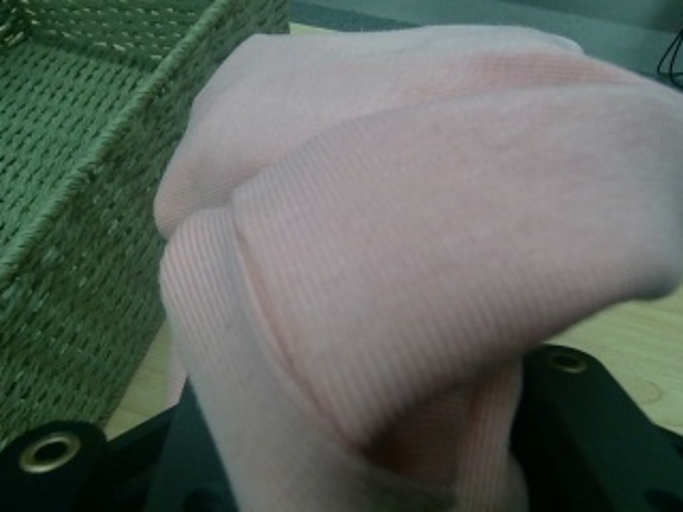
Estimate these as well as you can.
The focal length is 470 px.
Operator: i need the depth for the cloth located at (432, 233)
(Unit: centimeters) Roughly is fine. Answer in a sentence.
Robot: From the lens, the cloth located at (432, 233) is about 6 cm away.
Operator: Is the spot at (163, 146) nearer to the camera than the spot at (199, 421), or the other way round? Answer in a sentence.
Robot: Measured from the camera, the closer of the spot at (199, 421) and the spot at (163, 146) is the spot at (199, 421).
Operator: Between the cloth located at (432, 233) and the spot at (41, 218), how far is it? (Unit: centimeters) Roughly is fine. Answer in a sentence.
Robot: The cloth located at (432, 233) lies at a distance from the spot at (41, 218) of about 15 cm.
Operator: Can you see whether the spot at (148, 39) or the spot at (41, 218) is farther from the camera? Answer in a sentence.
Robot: Of the spot at (148, 39) and the spot at (41, 218), the camera is farther from the spot at (148, 39).
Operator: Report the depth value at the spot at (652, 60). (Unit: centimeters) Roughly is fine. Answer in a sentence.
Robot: The spot at (652, 60) has a depth from the camera of 132 cm.
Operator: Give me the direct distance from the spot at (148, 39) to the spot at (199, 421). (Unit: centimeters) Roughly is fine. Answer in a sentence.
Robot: The distance of the spot at (148, 39) from the spot at (199, 421) is about 38 cm.
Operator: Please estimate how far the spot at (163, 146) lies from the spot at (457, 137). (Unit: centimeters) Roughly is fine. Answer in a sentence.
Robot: Going straight from the spot at (163, 146) to the spot at (457, 137) covers 19 cm.
